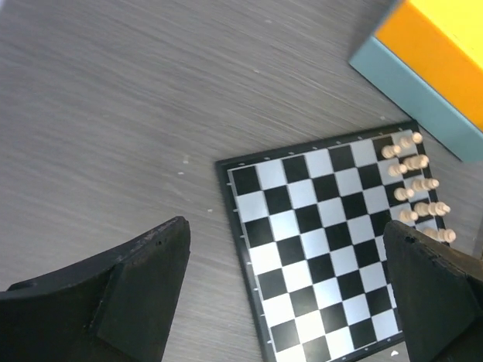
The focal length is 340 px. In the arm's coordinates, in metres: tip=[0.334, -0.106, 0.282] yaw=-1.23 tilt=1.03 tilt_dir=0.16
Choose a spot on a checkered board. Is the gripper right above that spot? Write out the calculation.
Checkered board: at (313, 205)
Spot straight below the gripper: (226, 231)
Error right in the image ≈ 0.103 m
Error up in the image ≈ 0.031 m
Image right, in the arm's axes = (cos(yaw), sin(yaw)) = (cos(-1.23), sin(-1.23)) = (0.334, -0.942)
Image up, in the arm's axes = (-sin(yaw), cos(yaw)) = (0.942, 0.334)
Move = error right × image right + error up × image up = 0.103 × (0.334, -0.942) + 0.031 × (0.942, 0.334) = (0.064, -0.087) m
New position = tip + move = (0.334, -0.106) + (0.064, -0.087) = (0.398, -0.193) m
Length of the move = √(0.064² + (-0.087)²) = 0.108 m
Lined up (within 0.02 m)? 0.108 ≥ 0.02, so no
